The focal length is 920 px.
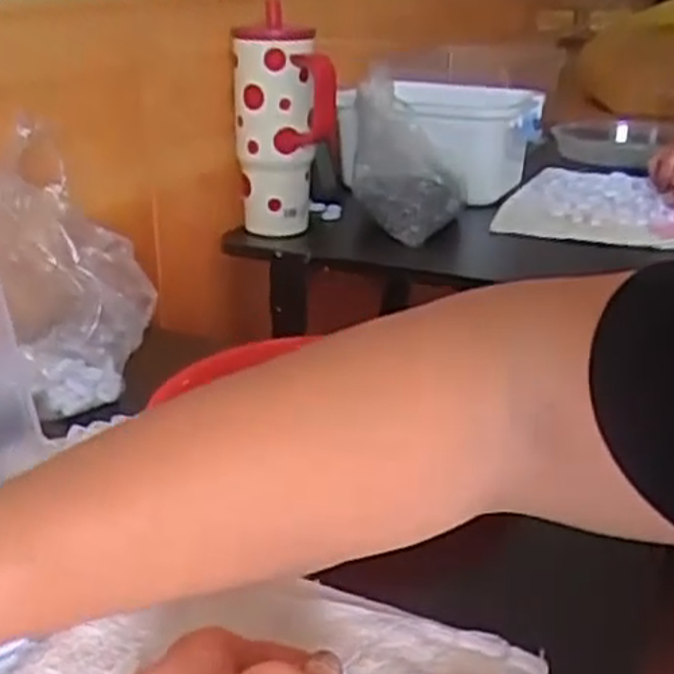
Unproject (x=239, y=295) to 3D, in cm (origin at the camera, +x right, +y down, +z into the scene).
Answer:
(-11.3, -4.8, 106.3)

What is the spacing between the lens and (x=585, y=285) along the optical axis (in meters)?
0.34

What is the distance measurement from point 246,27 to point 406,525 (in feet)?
2.51

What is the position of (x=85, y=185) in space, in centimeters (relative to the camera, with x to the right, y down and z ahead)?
(-25.5, -15.4, 92.9)

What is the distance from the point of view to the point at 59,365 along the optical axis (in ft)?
2.06

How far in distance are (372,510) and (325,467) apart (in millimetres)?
26

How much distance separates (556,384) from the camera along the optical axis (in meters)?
0.32

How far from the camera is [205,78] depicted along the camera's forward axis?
0.90 meters

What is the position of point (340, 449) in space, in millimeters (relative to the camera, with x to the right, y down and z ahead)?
(1, 38, 310)

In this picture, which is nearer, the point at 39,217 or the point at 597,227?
the point at 39,217

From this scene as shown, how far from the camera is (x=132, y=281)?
0.69 meters

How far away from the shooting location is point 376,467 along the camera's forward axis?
0.31 metres

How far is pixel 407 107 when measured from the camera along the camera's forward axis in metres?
1.12

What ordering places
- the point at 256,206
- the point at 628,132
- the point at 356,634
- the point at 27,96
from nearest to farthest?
1. the point at 356,634
2. the point at 27,96
3. the point at 256,206
4. the point at 628,132

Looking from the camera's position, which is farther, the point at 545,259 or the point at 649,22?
the point at 649,22

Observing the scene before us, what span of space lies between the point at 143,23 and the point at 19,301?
0.997 ft

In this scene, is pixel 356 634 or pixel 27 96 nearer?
pixel 356 634

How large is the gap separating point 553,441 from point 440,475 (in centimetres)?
4.1

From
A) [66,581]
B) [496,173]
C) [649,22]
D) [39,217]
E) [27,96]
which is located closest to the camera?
[66,581]

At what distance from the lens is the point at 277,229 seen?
3.309 ft

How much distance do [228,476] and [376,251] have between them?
683mm

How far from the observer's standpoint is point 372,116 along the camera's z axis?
3.417 ft

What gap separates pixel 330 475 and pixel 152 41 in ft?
2.12
